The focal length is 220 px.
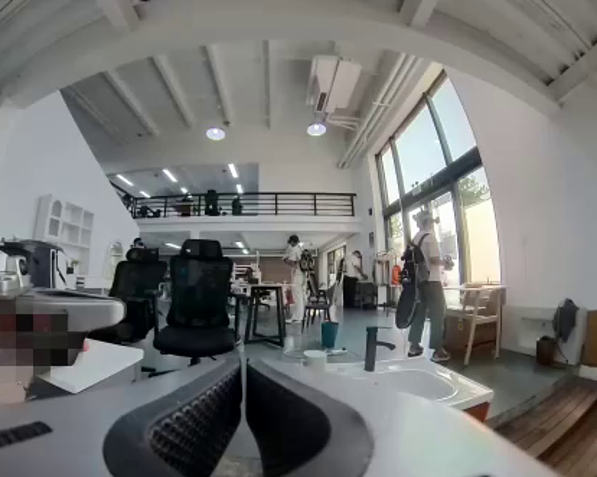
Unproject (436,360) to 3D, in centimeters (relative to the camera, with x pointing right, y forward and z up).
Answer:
(154.3, 204.5, -126.3)

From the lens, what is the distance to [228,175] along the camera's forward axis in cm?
760.4

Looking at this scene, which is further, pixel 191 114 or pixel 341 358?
pixel 191 114

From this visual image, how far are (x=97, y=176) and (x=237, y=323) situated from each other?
164.87 inches

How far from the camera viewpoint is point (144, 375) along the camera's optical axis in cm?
125.2

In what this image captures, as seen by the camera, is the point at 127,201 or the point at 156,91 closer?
the point at 156,91

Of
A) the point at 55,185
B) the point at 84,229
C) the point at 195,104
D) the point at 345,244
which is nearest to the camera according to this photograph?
the point at 55,185

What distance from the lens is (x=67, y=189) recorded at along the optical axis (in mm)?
2221

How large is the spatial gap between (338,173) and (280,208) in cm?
249.3

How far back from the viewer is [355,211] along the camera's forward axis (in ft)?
25.572

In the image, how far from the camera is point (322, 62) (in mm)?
4251

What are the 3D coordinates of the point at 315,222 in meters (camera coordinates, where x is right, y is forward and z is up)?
(0.559, 7.340, 0.527)

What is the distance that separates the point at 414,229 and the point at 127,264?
18.418 ft

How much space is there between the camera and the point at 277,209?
7412 mm

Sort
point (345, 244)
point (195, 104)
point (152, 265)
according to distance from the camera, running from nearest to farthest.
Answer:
point (152, 265) < point (195, 104) < point (345, 244)

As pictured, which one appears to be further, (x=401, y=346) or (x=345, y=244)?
(x=345, y=244)

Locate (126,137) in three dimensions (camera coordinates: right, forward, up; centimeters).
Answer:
(-639.1, 627.5, 410.7)

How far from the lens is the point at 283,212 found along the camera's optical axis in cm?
742.5

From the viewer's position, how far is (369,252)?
6630 millimetres

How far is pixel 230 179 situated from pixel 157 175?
9.390 feet

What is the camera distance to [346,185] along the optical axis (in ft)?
25.953

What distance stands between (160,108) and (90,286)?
644.7 cm

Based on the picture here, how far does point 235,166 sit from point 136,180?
4.048 metres
